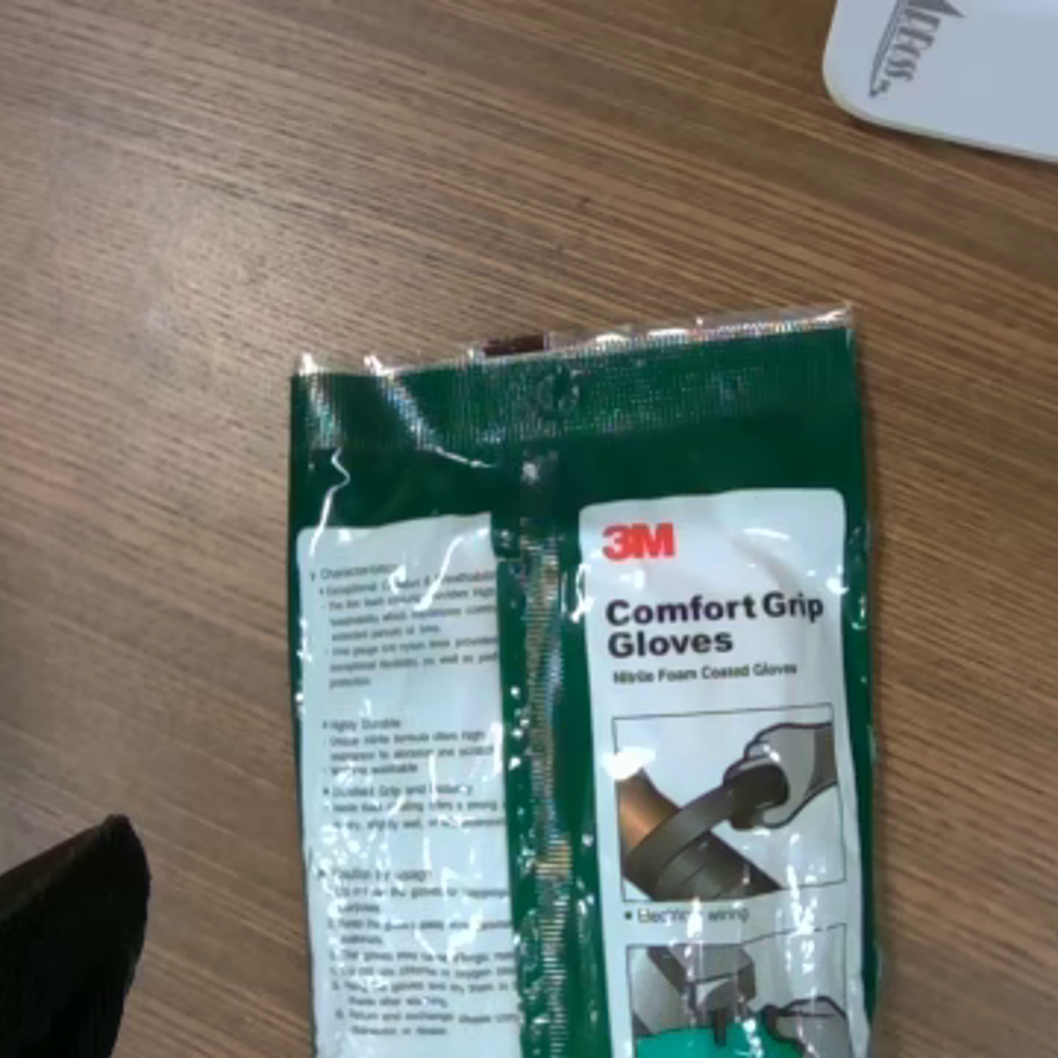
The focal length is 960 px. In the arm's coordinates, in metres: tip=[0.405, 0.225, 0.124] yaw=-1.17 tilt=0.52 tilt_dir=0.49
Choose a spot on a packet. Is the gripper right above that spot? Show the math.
Packet: pixel (586, 733)
Spot straight below the gripper: (634, 733)
Gap right in the picture ~ -0.010 m
Gap up in the picture ~ 0.000 m
Picture right, in the arm's axes = (cos(yaw), sin(yaw)) = (cos(-1.17), sin(-1.17)) = (0.390, -0.921)
Picture up, in the arm's axes = (-sin(yaw), cos(yaw)) = (0.921, 0.390)
Move = gap right * picture right + gap up * picture up = -0.010 * (0.390, -0.921) + 0.000 * (0.921, 0.390) = (-0.004, 0.009) m
Target = tip + move = (0.405, 0.225) + (-0.004, 0.009) = (0.401, 0.234) m
Length of the move = sqrt((-0.004)**2 + 0.009**2) = 0.010 m
Lined up (within 0.02 m)? 0.010 < 0.02, so yes
